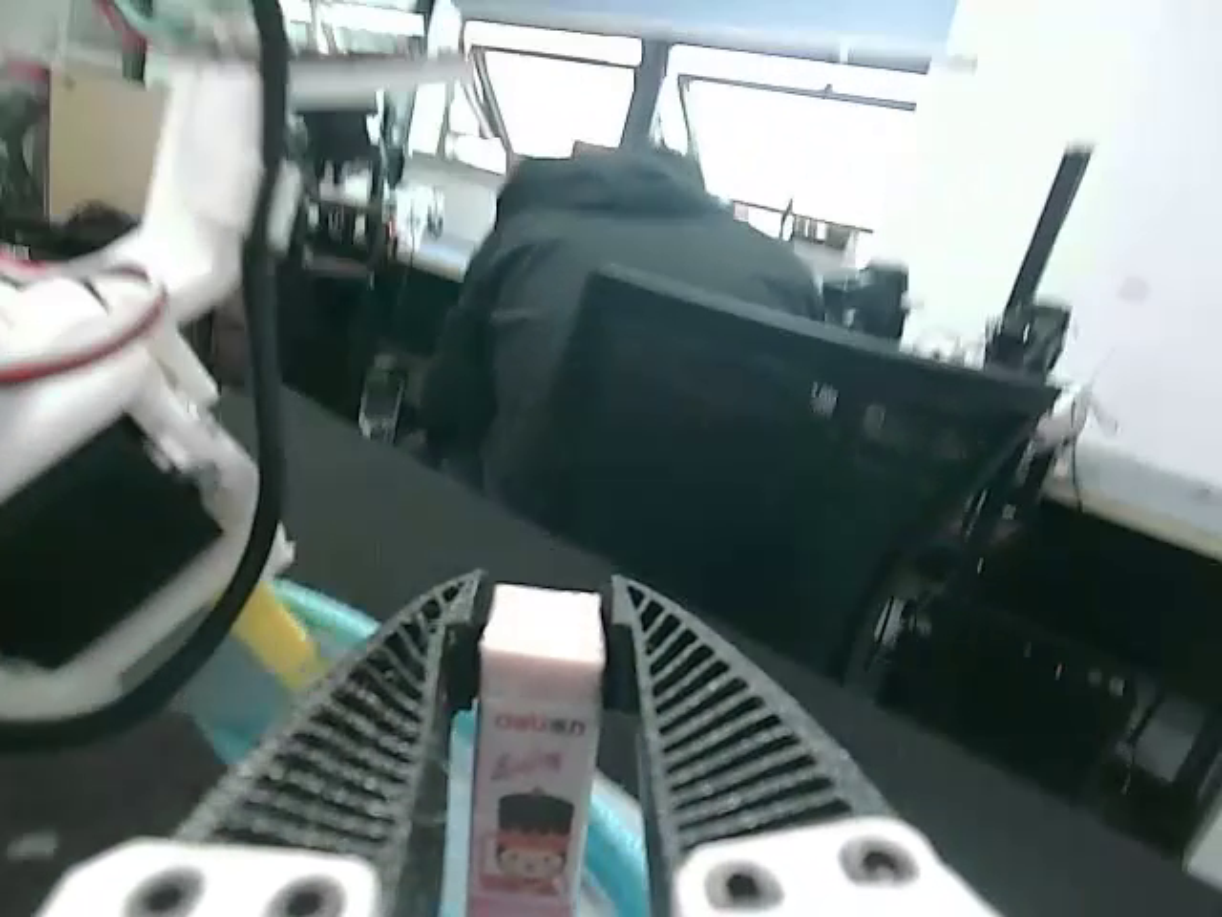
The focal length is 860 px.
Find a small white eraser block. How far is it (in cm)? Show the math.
Pixel: (537, 734)
Edge pixels: (472, 749), (596, 756)
Apparent span = sqrt((596 - 472)**2 + (756 - 749)**2) = 124 px
True span ~ 1.8 cm
Distance from the camera = focal length * true span / apparent span = 860 * 1.8 / 124 = 12.5 cm
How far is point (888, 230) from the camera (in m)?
2.28
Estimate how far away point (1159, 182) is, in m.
1.82
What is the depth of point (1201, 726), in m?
1.41
